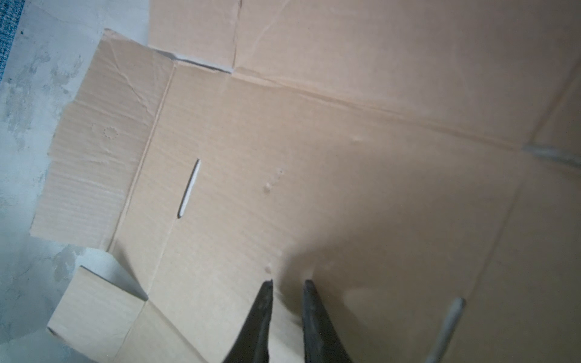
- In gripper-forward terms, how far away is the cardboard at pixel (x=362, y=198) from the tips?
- 1.9 cm
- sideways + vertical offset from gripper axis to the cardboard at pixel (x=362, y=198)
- 3.6 cm right / 3.7 cm up
